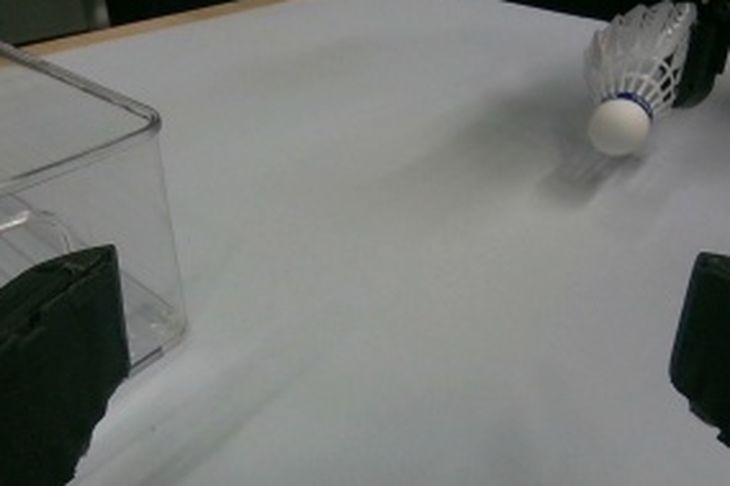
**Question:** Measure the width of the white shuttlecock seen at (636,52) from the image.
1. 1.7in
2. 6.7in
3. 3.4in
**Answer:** 1

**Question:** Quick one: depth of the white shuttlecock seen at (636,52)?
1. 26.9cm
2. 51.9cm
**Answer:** 1

